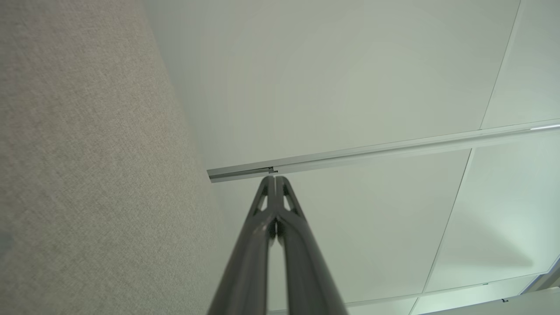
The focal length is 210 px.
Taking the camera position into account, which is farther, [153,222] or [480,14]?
[480,14]

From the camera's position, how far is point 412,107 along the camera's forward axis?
0.546 meters

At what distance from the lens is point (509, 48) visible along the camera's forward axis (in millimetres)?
466

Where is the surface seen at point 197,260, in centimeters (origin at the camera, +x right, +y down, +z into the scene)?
(-12.6, 14.0, 32.1)

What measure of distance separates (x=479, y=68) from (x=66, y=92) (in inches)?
29.29

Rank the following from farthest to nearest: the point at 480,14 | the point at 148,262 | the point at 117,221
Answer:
the point at 480,14, the point at 148,262, the point at 117,221

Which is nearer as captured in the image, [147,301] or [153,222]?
[147,301]

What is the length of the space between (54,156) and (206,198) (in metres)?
0.274

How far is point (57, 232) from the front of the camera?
0.135 metres

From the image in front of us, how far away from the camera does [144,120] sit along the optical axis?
251mm

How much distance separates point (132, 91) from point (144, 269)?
19.5 centimetres

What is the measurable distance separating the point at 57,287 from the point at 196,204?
0.229 metres

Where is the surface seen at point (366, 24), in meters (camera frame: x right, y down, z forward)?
(0.183, -0.309, 0.451)

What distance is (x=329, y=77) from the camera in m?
0.519

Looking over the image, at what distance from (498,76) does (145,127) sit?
2.492ft

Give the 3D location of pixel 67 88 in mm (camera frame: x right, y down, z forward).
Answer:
(-166, -62, 157)

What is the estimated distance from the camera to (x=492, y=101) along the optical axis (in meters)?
0.531

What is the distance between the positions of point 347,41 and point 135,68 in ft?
1.400

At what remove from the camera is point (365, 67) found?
50.0cm

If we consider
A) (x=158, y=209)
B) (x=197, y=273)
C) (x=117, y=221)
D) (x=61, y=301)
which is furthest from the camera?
(x=197, y=273)

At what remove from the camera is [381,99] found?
21.16 inches

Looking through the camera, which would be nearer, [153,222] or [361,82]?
[153,222]

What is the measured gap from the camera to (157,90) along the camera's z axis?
298mm
